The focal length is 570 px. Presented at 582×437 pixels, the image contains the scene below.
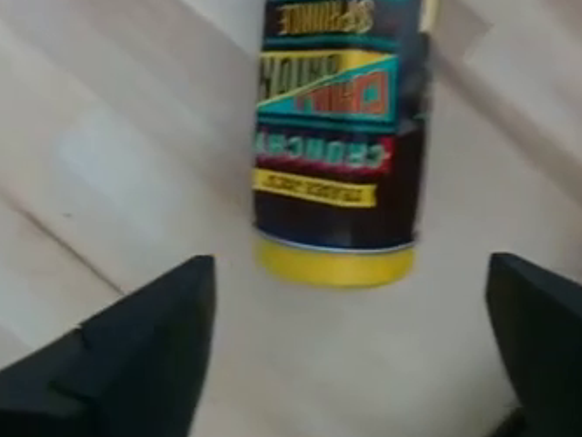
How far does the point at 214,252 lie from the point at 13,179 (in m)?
0.078

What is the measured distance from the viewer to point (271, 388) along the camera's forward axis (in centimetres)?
21.5

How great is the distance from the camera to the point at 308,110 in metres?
0.153

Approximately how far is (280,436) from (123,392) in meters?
0.163

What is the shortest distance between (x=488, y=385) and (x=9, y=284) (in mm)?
180

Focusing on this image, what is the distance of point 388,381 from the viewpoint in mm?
209

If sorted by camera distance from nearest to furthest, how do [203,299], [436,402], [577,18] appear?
[203,299] < [577,18] < [436,402]

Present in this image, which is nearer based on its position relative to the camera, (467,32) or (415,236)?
(415,236)

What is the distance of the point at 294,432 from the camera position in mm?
217

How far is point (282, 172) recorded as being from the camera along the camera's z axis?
0.160 metres

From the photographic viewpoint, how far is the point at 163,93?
0.198m

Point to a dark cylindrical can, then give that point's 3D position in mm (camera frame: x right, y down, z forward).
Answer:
[341, 69], at (13, -39, 147)

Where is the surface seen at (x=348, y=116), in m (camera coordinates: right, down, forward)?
(0.015, -0.027, 0.148)

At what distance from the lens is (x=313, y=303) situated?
207 millimetres

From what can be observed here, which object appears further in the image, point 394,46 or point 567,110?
point 567,110

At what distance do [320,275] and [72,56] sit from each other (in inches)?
4.64

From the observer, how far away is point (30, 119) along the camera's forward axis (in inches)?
8.03

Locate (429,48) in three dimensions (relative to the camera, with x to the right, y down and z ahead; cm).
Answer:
(3.7, -4.6, 15.0)
